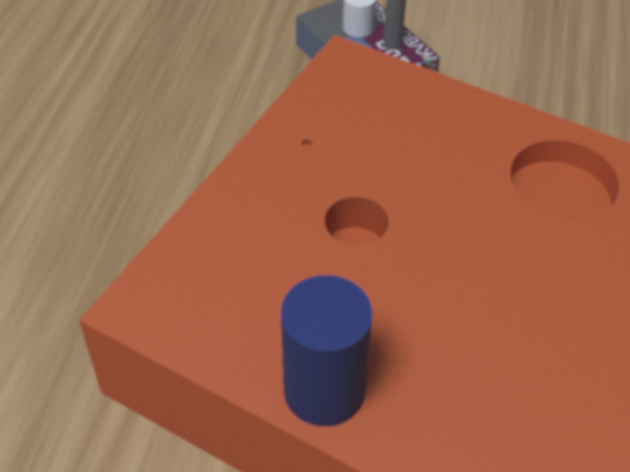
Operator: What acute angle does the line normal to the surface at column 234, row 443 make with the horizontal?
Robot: 0°
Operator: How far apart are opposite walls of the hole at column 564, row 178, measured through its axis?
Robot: 4.6 cm
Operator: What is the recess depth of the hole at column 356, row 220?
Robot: 2.0 cm
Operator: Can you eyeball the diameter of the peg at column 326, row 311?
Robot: 2.9 cm
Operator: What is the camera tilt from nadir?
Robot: 39°
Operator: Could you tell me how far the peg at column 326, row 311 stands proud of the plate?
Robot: 4.8 cm
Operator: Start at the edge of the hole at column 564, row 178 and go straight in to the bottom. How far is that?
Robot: 1.4 cm
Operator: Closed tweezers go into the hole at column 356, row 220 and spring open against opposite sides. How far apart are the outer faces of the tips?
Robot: 2.7 cm
